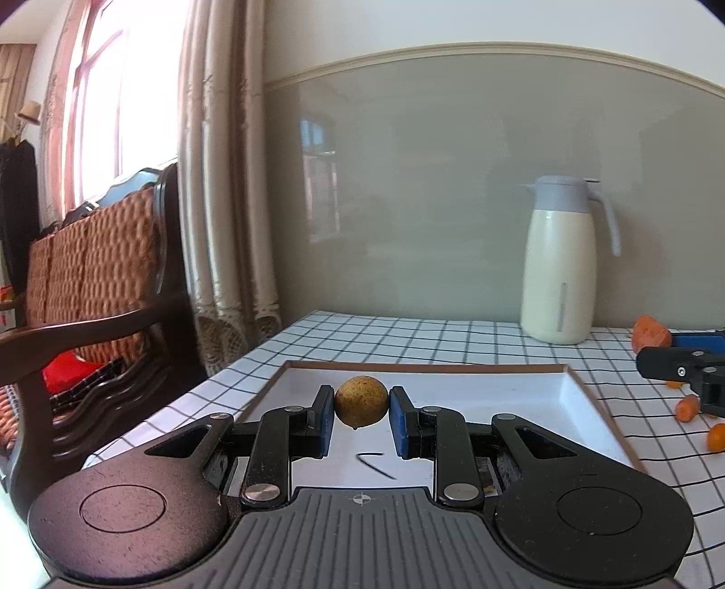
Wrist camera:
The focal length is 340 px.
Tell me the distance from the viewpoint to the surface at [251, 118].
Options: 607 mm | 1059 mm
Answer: 607 mm
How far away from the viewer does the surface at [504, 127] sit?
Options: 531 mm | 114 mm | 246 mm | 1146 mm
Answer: 531 mm
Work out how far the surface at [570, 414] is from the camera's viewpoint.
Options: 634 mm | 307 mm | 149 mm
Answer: 307 mm
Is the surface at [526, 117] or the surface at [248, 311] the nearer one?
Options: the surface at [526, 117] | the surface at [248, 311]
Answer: the surface at [526, 117]
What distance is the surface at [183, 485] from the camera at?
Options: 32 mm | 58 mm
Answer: 58 mm
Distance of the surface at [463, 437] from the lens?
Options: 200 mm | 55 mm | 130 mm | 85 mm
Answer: 85 mm
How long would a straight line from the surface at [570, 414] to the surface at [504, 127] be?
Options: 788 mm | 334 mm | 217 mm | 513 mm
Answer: 513 mm
